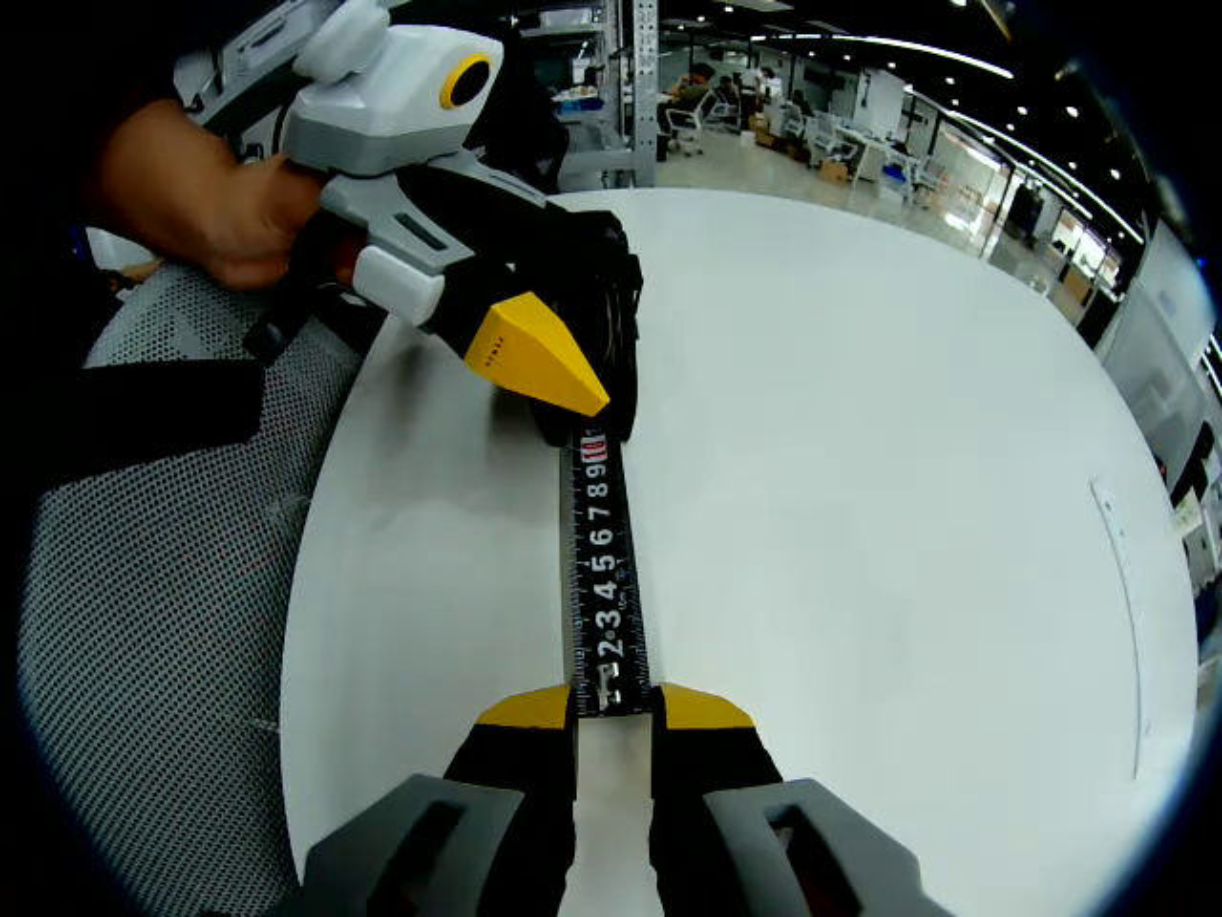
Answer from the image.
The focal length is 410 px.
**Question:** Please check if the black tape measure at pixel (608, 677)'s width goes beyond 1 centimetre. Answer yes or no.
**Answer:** Yes

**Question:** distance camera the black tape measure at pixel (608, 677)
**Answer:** 0.108 metres

